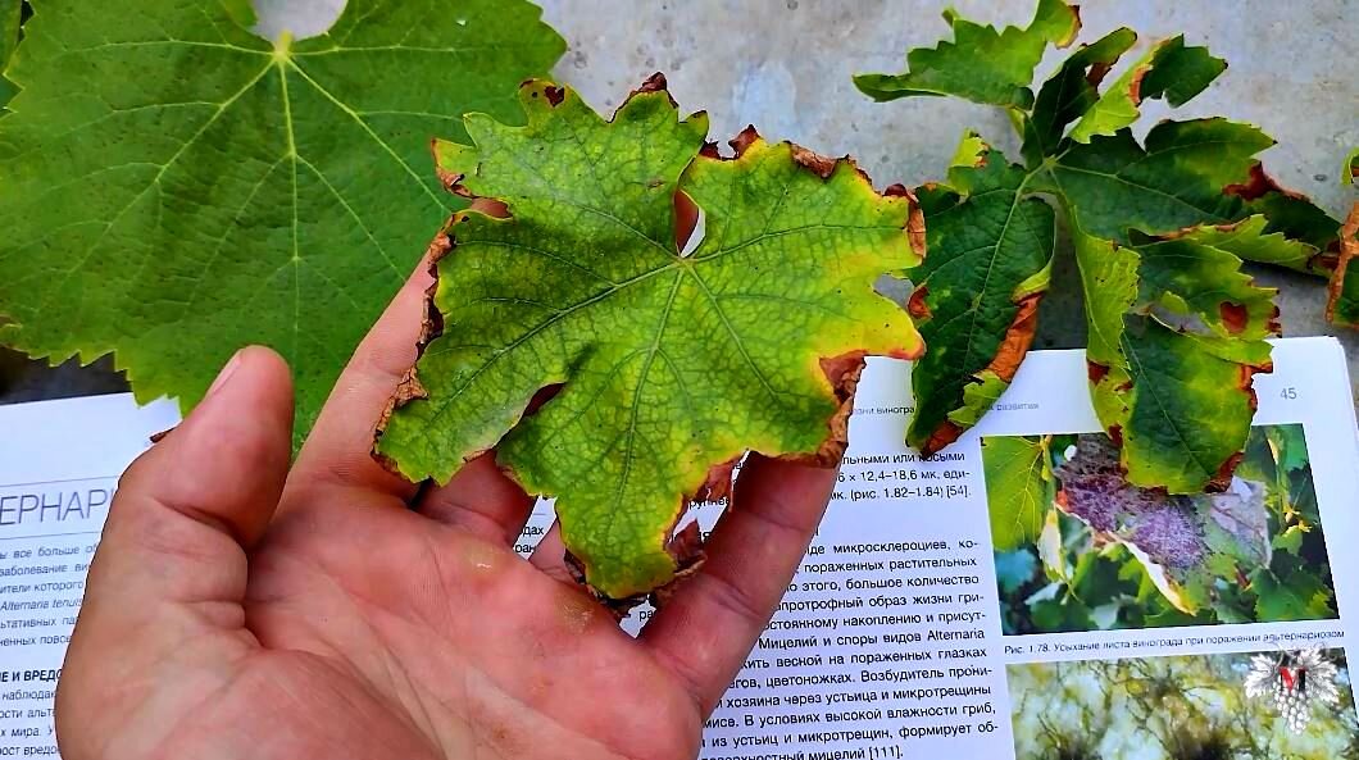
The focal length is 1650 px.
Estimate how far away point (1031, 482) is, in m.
0.324
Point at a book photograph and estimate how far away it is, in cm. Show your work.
Position in the image: (1153, 538)
Endpoints: (992, 531), (1323, 546)
Span in the image = √((1323 - 992)² + (546 - 531)²) = 331 px
True span ≈ 6.5 cm
Depth = focal length × true span / span in the image = 1650 × 6.5 / 331 = 32.4 cm
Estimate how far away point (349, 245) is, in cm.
32.3
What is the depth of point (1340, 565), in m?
0.321
